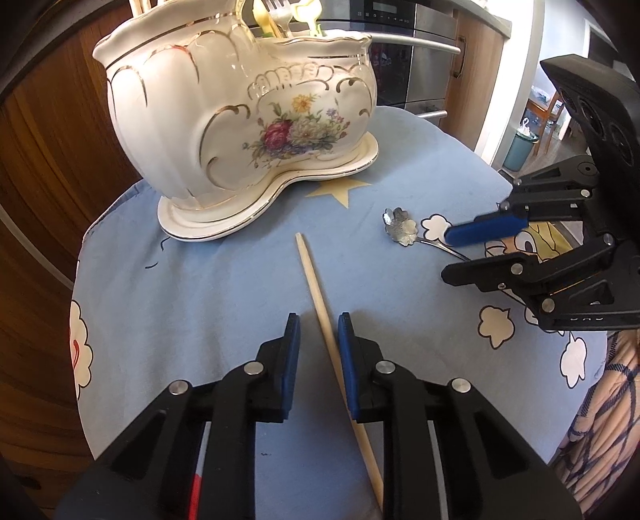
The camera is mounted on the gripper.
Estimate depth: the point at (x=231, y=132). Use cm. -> Depth: 10 cm.
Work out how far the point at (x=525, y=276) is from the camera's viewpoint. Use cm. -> The camera is 9 cm from the point at (x=525, y=276).
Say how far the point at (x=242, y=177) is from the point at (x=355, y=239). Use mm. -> 81 mm or so.
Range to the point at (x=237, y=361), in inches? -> Looks like 5 in.
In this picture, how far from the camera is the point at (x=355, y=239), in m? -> It's about 0.16 m away.
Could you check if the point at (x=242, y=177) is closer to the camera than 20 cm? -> yes
